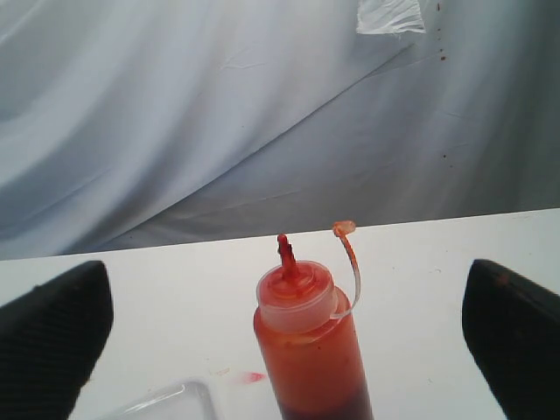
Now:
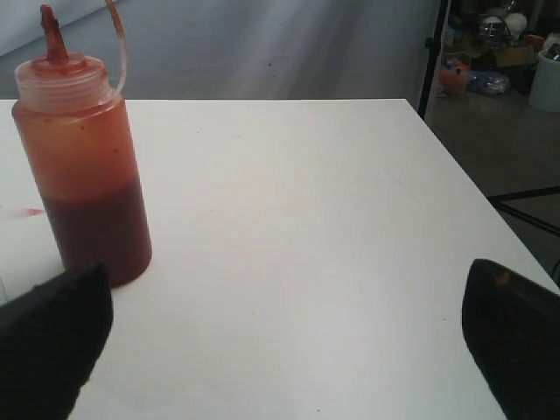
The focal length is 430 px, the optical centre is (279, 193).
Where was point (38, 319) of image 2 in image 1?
on the gripper
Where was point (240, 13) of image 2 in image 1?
[407, 115]
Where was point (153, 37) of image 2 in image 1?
[325, 150]
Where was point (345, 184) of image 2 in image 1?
out of view
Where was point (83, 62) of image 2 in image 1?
[314, 278]
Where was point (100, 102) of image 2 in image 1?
[331, 316]
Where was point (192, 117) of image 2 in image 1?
[383, 249]
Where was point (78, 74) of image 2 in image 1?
[312, 294]
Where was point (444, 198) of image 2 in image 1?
out of view
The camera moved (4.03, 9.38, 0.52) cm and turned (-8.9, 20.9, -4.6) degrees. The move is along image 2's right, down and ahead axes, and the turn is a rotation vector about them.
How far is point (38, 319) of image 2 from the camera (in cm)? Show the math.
Match in image 1: it moves with the camera, so can't triangulate
Estimated depth ~ 8.9 cm
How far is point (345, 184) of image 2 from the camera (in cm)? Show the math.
Match in image 1: out of view, so can't triangulate
Estimated depth ~ 48.9 cm
